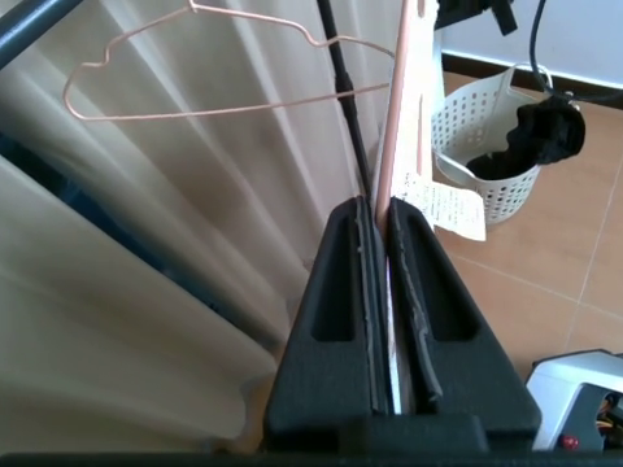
**Along the viewing direction, how far away is the spot at [299, 273]? (in centimetres) Write numbers in words.**
One hundred thirty-three centimetres

**Calculate the distance from the spot at [299, 273] to the spot at [171, 235]. (in centimetres) Write numbers in words.**
Sixty centimetres

**Pick the farther one: the spot at [136, 366] or the spot at [618, 200].**
The spot at [618, 200]

**depth from camera for the spot at [83, 317]
(in centimetres) Write numbers in words.**
Seventy-one centimetres

**what's the real distance the spot at [88, 436] to the spot at [618, 200]
(in centimetres) Write numbers in words.**
One hundred sixty-three centimetres

**Quick one: depth of the spot at [171, 235]? (in centimetres) Write numbers in words.**
Seventy-eight centimetres

**More than 40 centimetres between the camera and the spot at [88, 436]?**
Yes

